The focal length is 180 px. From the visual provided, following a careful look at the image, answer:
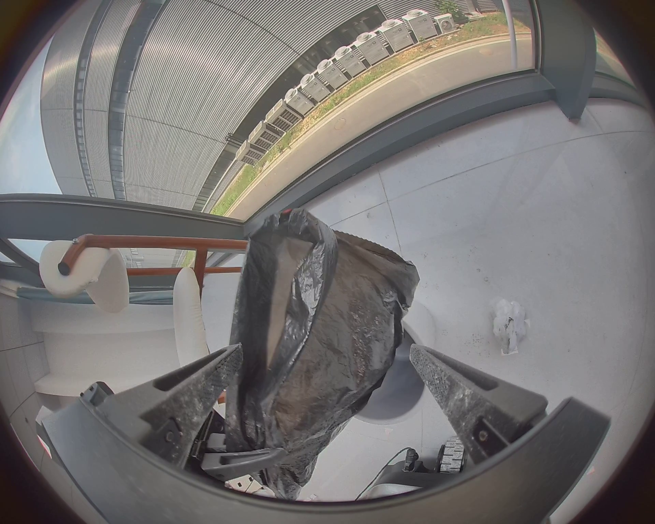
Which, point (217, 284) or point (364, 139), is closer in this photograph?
point (364, 139)

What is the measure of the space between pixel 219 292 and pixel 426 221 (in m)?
1.400

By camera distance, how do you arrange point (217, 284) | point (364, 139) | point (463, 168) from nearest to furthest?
1. point (463, 168)
2. point (364, 139)
3. point (217, 284)

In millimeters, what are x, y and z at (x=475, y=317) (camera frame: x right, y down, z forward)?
(350, 128, 328)

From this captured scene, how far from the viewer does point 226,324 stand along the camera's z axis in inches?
46.15

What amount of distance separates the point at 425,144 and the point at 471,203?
0.210 m

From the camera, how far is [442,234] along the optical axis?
38.5 cm

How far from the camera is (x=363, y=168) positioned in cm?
51.5

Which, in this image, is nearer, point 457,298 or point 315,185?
point 457,298

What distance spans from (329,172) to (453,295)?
1.664ft

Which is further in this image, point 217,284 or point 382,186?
point 217,284

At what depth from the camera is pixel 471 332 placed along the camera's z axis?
0.329 meters

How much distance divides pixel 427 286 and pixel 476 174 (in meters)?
0.307

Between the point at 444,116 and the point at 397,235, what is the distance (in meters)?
0.345

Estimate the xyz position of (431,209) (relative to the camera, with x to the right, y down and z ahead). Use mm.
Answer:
(268, -135, 402)

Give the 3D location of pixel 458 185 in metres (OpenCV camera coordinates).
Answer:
(0.328, -0.190, 0.353)

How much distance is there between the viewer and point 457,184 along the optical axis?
1.163 feet

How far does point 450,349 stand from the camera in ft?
1.171

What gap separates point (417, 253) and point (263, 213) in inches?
25.94

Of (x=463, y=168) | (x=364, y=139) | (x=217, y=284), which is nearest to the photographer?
(x=463, y=168)

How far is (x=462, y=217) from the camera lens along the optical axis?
0.352 m

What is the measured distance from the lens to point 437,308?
0.390 metres

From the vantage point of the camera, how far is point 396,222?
1.508 feet
